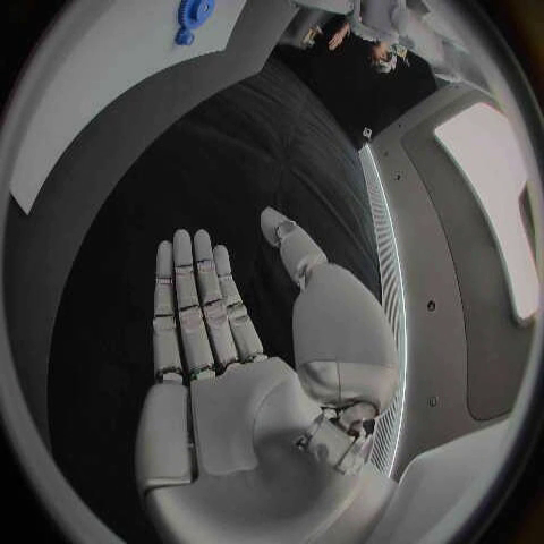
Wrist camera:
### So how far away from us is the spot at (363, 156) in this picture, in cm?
Close to 208.6 cm.

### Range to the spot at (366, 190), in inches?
Depth: 73.7 in.

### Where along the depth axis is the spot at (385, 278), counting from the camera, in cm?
That's 144.0 cm.

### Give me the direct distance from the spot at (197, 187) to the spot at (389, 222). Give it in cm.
~208.2 cm

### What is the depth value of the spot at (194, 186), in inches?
Roughly 22.3 in from the viewpoint.

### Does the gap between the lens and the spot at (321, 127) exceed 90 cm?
yes

